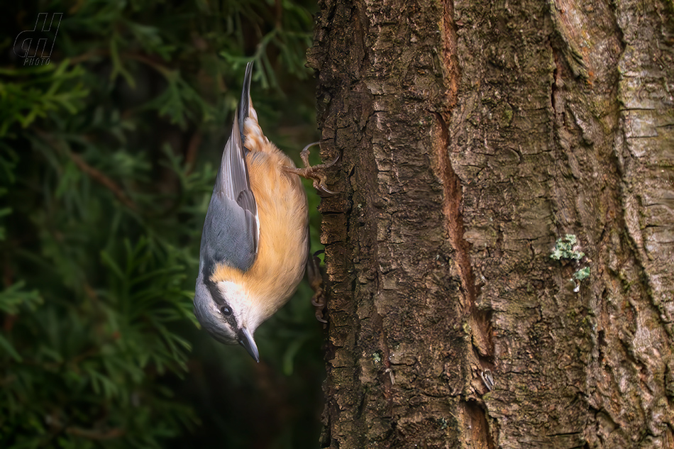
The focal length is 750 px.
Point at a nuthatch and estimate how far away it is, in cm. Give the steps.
Location: (252, 233)
Opposite edges: (235, 343), (252, 62)
Apparent span = sqrt((252 - 235)^2 + (343 - 62)^2) = 282 px
Physical span: about 12.2 cm
Depth = focal length * physical span / apparent span = 750 * 12.2 / 282 = 32.4 cm
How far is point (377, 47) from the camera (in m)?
0.232
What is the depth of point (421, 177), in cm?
22.9
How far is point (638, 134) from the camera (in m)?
0.222
